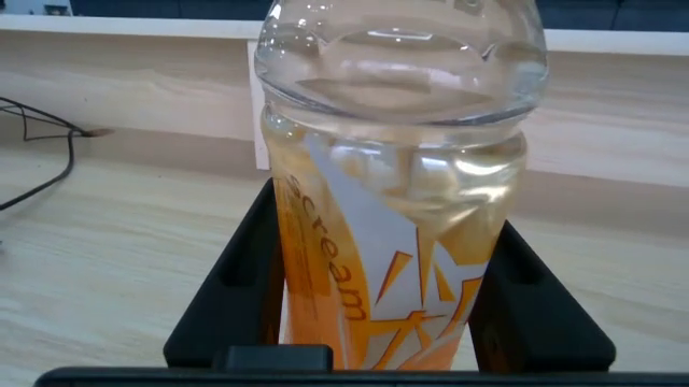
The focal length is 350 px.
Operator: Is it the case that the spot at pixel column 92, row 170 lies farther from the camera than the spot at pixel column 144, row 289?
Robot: yes
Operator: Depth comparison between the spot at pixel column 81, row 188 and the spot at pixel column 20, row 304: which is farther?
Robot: the spot at pixel column 81, row 188
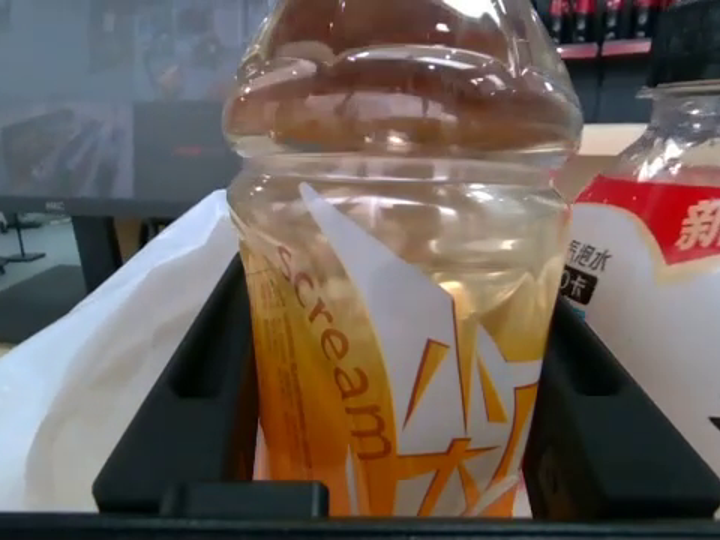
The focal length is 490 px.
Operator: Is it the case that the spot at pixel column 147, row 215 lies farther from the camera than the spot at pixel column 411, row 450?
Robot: yes
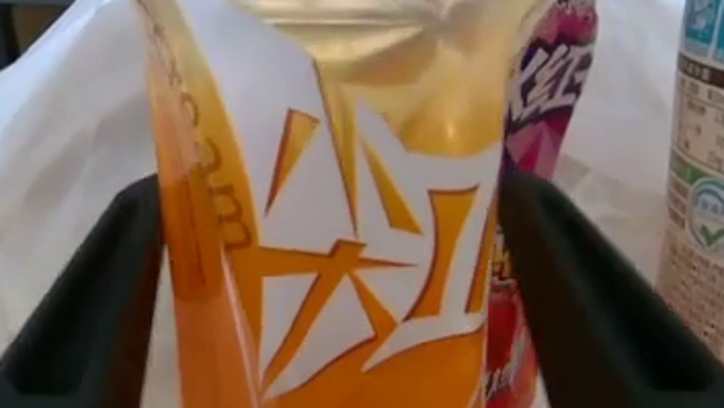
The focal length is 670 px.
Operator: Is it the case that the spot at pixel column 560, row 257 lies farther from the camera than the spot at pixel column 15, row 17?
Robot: no
